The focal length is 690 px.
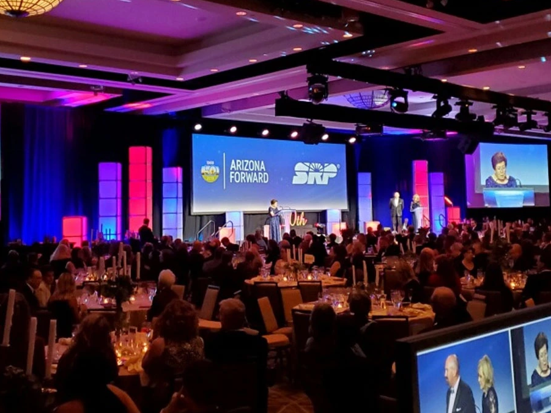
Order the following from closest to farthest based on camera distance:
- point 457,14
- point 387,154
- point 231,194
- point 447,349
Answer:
point 447,349, point 457,14, point 231,194, point 387,154

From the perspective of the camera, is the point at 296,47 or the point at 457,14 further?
the point at 296,47

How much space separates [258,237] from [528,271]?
679 centimetres

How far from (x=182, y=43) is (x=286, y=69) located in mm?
1726

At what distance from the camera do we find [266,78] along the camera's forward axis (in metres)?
11.2

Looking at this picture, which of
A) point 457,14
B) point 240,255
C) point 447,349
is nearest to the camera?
point 447,349

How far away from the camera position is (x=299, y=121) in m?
19.5

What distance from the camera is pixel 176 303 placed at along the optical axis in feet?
13.6

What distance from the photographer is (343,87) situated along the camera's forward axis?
1204 centimetres

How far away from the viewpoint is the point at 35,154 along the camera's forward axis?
14.4m

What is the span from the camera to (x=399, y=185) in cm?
2333

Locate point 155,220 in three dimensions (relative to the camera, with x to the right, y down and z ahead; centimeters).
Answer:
(-284, 33, 1635)

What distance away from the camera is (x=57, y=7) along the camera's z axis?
27.5 feet

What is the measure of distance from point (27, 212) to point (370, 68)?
26.6 ft

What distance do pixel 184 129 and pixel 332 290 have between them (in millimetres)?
9662

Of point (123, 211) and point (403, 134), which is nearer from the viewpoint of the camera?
point (123, 211)

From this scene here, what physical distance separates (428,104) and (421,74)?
692 cm

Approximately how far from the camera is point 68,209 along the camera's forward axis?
1511cm

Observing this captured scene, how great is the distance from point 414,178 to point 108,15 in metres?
16.4

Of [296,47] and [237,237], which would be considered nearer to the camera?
[296,47]

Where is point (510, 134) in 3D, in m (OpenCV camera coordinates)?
(7.96, -2.45, 23.65)

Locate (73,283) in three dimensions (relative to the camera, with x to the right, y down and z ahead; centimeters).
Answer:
(-181, 69, 619)

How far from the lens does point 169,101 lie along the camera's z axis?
1401cm
